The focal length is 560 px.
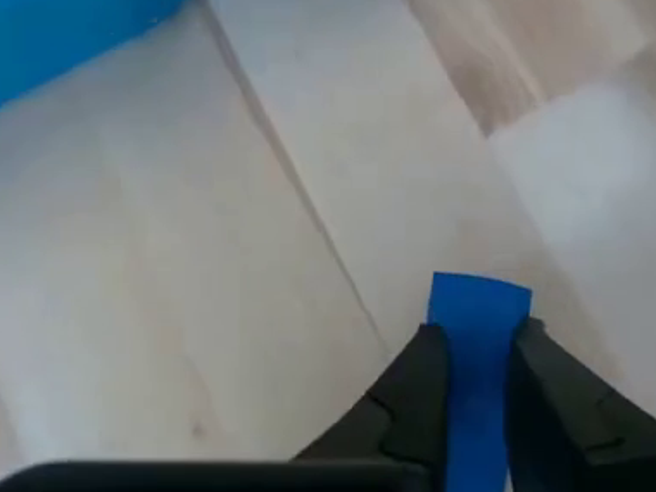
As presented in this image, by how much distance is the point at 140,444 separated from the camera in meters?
0.143

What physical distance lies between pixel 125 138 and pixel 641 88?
129 mm

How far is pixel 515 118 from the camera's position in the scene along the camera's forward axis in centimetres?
12.6

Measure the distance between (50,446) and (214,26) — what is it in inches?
4.52

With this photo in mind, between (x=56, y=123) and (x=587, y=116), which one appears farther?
(x=56, y=123)

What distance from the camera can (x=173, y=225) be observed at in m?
0.148

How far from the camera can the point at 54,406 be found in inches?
5.94

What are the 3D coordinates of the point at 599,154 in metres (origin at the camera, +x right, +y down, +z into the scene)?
(0.062, -0.021, 0.120)

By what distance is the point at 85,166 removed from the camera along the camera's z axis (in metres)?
0.158

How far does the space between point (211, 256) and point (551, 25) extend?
0.100m

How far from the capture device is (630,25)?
0.121 metres

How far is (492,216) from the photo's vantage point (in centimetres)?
12.5

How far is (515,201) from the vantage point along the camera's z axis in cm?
12.4

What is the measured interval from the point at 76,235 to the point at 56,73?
4.1 cm

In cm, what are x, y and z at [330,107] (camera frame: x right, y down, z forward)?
(0.1, -3.4, 14.0)

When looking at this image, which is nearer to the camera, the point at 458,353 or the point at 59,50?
the point at 458,353

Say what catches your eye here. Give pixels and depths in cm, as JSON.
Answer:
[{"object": "blue eraser", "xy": [477, 328], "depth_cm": 9.8}]

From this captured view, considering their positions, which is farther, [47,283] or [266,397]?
[47,283]
